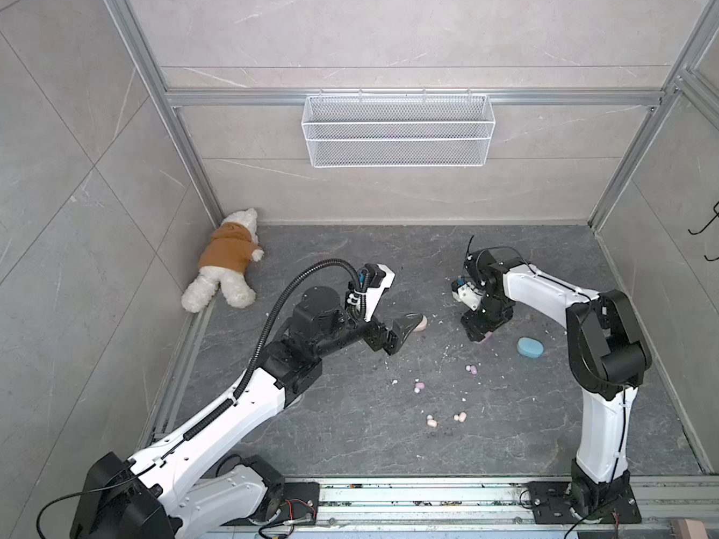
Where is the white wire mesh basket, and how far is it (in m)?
(469, 120), 0.941 m
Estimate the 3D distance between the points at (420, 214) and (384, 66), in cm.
47.1
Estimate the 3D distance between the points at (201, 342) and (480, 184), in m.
0.878
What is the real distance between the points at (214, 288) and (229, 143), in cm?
39.4
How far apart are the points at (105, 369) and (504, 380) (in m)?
0.839
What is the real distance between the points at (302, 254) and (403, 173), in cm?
37.7
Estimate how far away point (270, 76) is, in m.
0.910
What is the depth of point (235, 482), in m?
0.599
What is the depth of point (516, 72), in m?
0.907
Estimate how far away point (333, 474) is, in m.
0.791
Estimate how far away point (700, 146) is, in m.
0.865
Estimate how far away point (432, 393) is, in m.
0.892
